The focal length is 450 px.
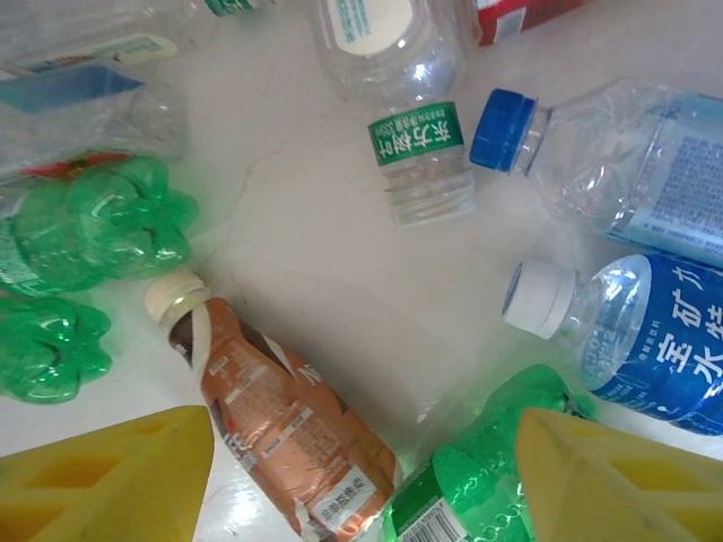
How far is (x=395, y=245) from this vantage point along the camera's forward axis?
0.235 metres

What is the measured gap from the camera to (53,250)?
0.721 feet

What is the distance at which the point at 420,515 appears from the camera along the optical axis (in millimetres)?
193

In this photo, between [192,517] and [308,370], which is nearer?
[192,517]

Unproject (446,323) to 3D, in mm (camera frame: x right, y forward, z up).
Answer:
(46, 234, -28)

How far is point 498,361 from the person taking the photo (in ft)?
0.755

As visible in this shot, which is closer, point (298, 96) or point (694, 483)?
point (694, 483)

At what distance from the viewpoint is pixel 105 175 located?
21.2 cm

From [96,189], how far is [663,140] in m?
0.239

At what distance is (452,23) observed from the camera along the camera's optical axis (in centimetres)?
17.0

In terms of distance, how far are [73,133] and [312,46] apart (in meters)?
0.127

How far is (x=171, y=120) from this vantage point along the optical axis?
0.802 ft

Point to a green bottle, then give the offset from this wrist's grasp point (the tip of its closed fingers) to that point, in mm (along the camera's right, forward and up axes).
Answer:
[475, 486], offset (48, 93, -57)

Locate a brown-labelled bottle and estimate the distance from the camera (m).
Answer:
(282, 435), 0.203 m

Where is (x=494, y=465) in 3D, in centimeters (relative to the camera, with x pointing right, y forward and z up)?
(5.8, 18.8, -8.3)

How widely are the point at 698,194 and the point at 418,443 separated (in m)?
0.176

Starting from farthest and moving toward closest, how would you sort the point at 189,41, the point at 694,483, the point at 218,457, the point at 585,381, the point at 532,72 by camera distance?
the point at 218,457, the point at 189,41, the point at 532,72, the point at 585,381, the point at 694,483

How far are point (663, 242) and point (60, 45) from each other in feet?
0.922

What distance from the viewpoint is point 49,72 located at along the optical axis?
22.0 cm
